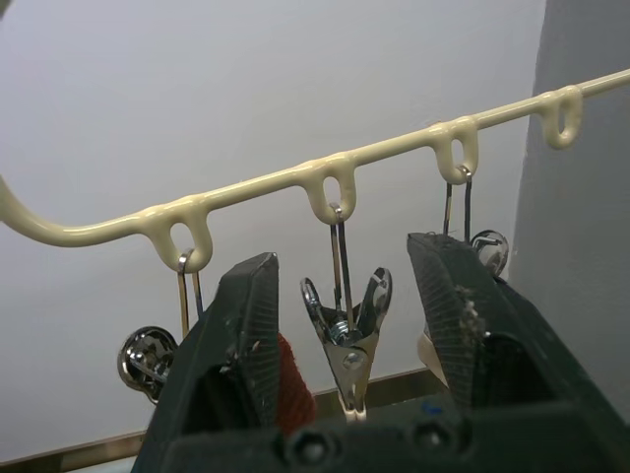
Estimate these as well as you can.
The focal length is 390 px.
1. Compute the depth of point (419, 134) in camera coordinates. (in centimetres) Return JSON.
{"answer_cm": 17.2}
2. i need the depth for point (449, 254)
(in centimetres) Return JSON.
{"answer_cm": 8.3}
3. What's the depth of point (475, 428) in this frame in centimetres? Return JSON.
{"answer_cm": 5.2}
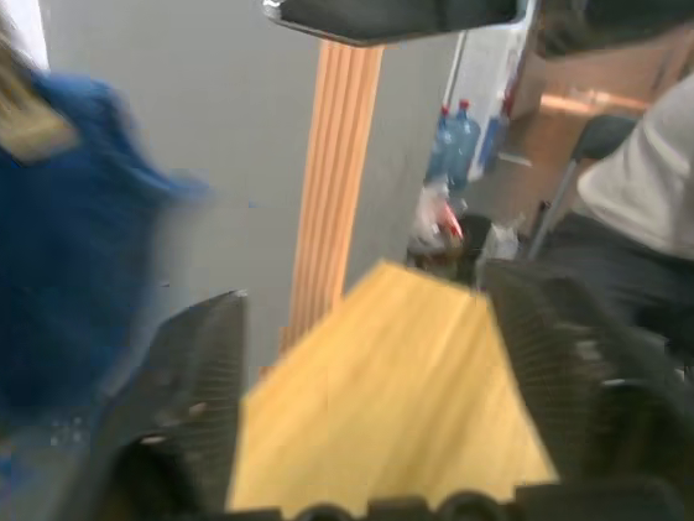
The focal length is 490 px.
4. Compute the depth of point (687, 387) in camera coordinates. (in centimetres) Return JSON.
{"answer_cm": 6.8}
5. i need the depth for the seated person at (648, 217)
(in centimetres) Return JSON.
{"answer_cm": 94.2}
6. What's the depth of point (398, 324) in this frame in centimetres? Return JSON.
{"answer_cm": 41.8}
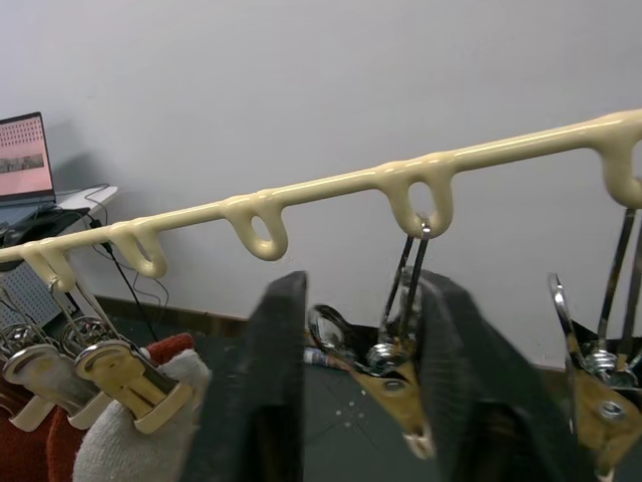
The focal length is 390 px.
7. Compute the depth of point (366, 15) in camera coordinates. (in centimetres) Return JSON.
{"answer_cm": 74.2}
8. i need the depth for point (430, 286)
(in centimetres) Return JSON.
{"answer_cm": 8.9}
9. What's the depth of point (379, 17) in this frame in centimetres? Return JSON.
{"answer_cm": 73.6}
